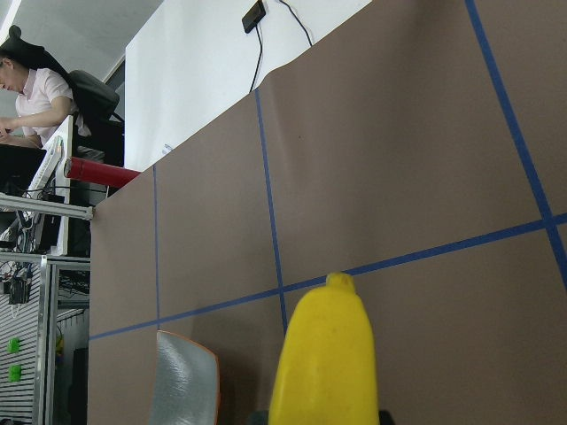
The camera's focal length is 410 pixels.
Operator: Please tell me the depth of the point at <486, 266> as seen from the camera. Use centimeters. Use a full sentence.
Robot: In this image, the depth of the point at <486, 266> is roughly 46.7 cm.
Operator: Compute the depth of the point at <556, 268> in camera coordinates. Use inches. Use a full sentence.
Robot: From the lens, the point at <556, 268> is about 16.5 in away.
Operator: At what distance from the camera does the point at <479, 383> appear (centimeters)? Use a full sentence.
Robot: The distance from the camera to the point at <479, 383> is 45.5 cm.
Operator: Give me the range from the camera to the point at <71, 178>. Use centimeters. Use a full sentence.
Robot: In this image, the depth of the point at <71, 178> is roughly 118.6 cm.
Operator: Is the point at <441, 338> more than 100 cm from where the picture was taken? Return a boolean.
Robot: False
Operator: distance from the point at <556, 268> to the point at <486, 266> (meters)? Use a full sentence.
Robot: Going straight from the point at <556, 268> to the point at <486, 266> covers 0.068 m.
